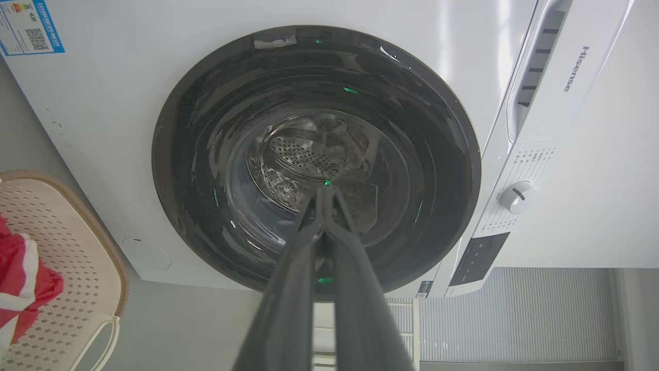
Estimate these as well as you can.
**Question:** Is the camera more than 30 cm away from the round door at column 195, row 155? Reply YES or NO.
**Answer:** YES.

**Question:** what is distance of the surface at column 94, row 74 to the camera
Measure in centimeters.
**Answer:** 34.3 cm.

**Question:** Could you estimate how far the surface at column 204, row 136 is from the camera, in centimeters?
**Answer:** 38.2 cm.

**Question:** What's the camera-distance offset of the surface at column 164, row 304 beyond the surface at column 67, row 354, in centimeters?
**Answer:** 33.7 cm.

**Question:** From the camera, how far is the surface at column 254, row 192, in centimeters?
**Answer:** 50.7 cm.

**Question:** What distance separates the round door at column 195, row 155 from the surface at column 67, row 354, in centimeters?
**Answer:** 37.7 cm.

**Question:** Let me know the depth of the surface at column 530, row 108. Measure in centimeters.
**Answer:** 34.9 cm.

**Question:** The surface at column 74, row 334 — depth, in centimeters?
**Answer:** 38.8 cm.

